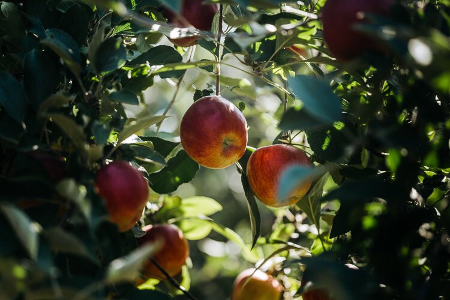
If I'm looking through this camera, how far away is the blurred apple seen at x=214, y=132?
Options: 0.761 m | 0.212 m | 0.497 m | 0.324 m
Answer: 0.761 m
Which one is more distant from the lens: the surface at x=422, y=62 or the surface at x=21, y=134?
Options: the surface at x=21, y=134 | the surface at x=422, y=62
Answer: the surface at x=21, y=134
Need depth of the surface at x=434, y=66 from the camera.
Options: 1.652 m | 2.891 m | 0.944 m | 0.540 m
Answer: 0.540 m
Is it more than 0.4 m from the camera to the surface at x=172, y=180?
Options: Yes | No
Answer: Yes
